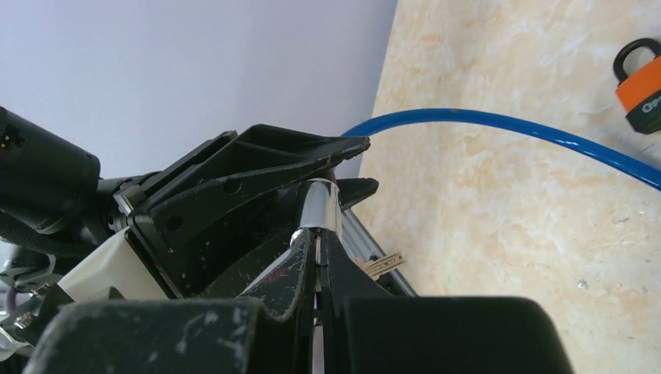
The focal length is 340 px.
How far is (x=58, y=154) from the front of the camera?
0.19 meters

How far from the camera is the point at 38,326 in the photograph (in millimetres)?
121

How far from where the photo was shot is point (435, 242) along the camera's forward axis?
490 mm

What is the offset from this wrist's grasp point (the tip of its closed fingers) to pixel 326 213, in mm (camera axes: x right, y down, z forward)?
(2, -9, 3)

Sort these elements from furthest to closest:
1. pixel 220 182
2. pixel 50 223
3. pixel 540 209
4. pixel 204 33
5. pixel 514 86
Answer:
pixel 204 33
pixel 514 86
pixel 540 209
pixel 50 223
pixel 220 182

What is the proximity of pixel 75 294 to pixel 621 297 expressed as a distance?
1.180 feet

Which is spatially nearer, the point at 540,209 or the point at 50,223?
the point at 50,223

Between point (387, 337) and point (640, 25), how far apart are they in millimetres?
366

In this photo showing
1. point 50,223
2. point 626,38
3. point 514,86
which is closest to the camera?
point 50,223

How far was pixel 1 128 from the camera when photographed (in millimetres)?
165

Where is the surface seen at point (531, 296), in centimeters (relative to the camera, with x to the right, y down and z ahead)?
(20.2, 10.8, 33.7)

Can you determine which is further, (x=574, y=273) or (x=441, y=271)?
(x=441, y=271)

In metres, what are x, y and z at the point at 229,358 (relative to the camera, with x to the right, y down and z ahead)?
(-0.009, 0.015, 0.030)

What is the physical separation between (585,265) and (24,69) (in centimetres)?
83.4

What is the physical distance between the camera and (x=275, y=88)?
2.268 feet

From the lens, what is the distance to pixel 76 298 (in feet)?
0.44

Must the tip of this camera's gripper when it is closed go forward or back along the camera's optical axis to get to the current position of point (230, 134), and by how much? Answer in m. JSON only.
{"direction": "forward", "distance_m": 0.068}

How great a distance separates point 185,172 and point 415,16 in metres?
0.55

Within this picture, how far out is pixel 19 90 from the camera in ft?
1.89

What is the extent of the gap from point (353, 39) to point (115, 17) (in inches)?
17.14

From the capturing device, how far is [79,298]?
5.34 inches

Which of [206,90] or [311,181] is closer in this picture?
[311,181]

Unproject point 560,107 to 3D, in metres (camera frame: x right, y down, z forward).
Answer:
(0.222, -0.080, 0.323)

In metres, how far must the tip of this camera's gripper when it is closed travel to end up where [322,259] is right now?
0.04

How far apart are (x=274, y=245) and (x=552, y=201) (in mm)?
280

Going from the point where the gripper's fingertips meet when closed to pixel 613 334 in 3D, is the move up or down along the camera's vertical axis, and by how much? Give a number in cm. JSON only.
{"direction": "down", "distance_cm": 9.6}

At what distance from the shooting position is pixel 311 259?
106mm
